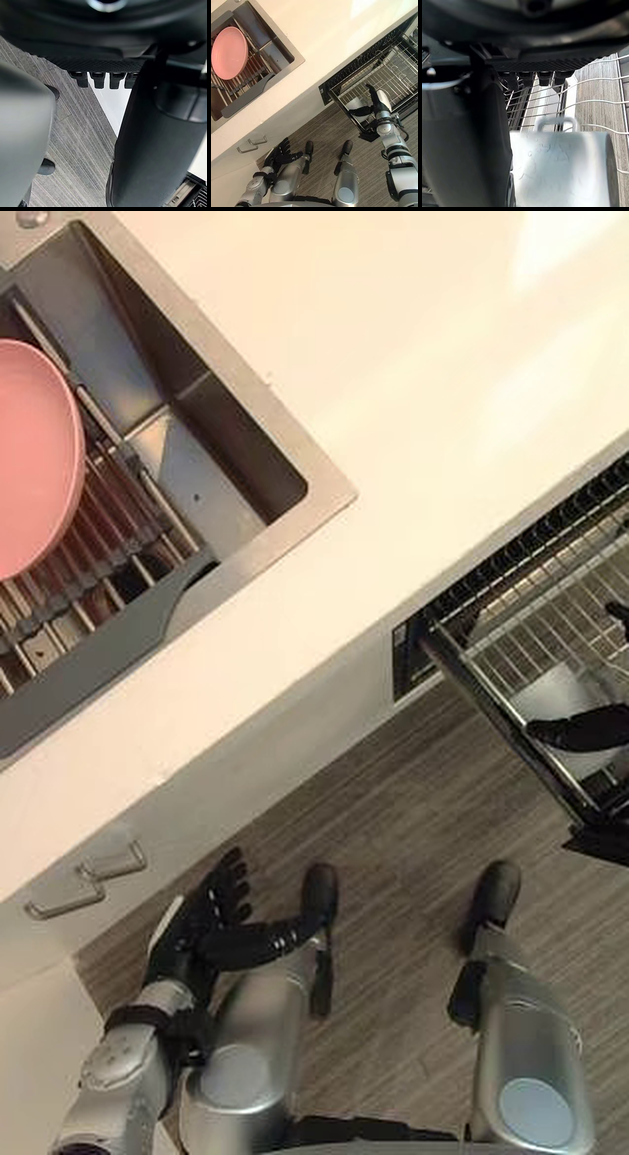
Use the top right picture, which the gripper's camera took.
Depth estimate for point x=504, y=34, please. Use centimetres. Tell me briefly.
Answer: Looking through the camera, point x=504, y=34 is about 5.1 centimetres away.
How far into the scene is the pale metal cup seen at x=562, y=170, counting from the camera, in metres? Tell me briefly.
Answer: The distance from the camera to the pale metal cup seen at x=562, y=170 is 0.083 metres.
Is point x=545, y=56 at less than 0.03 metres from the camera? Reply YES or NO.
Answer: NO
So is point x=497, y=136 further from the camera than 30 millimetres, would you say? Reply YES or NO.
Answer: YES
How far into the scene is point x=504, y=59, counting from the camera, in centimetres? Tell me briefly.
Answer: Point x=504, y=59 appears at a camera distance of 6.4 centimetres.
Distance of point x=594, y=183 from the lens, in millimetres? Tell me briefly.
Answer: Measured from the camera, point x=594, y=183 is 77 millimetres away.
